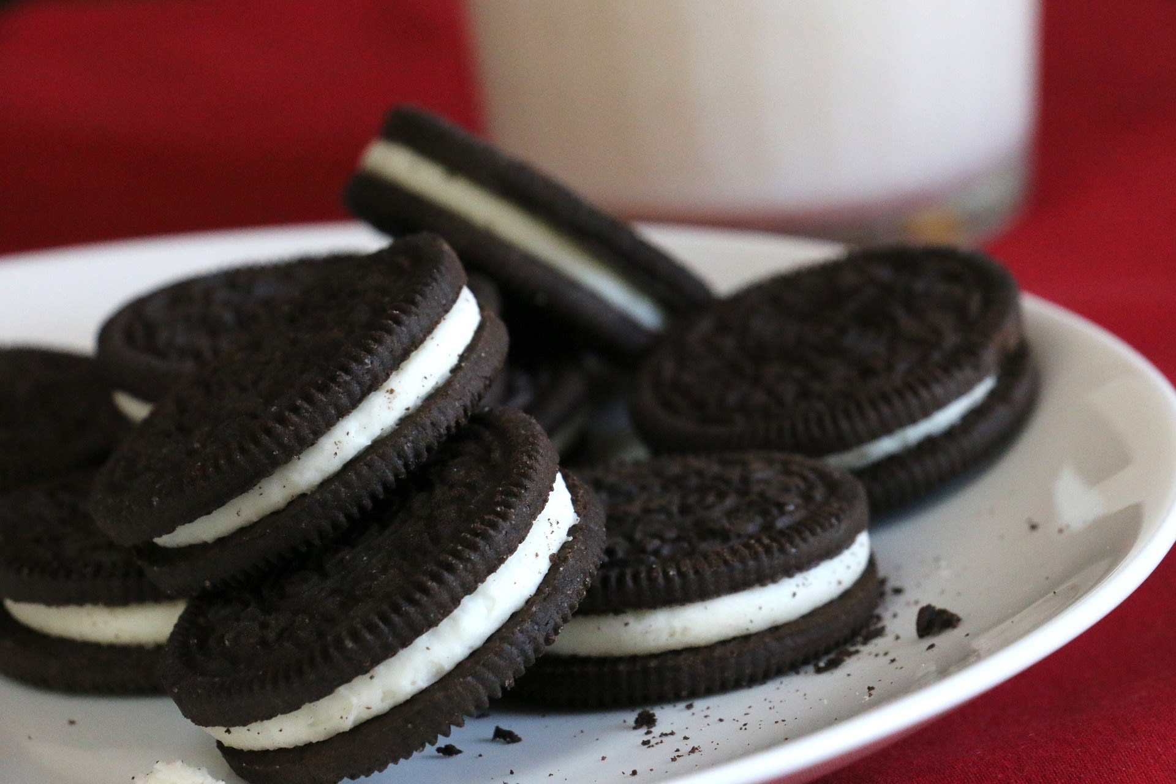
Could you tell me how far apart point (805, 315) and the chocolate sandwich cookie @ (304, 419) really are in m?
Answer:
0.089 m.
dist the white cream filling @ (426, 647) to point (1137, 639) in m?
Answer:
0.085 m.
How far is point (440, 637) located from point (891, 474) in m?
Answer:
0.069 m.
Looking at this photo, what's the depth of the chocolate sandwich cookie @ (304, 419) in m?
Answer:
0.187 m.
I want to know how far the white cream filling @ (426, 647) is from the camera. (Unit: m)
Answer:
0.178 m.
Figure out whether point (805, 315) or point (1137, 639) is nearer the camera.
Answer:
Point (1137, 639).
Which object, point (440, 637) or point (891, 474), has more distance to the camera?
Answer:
Point (891, 474).
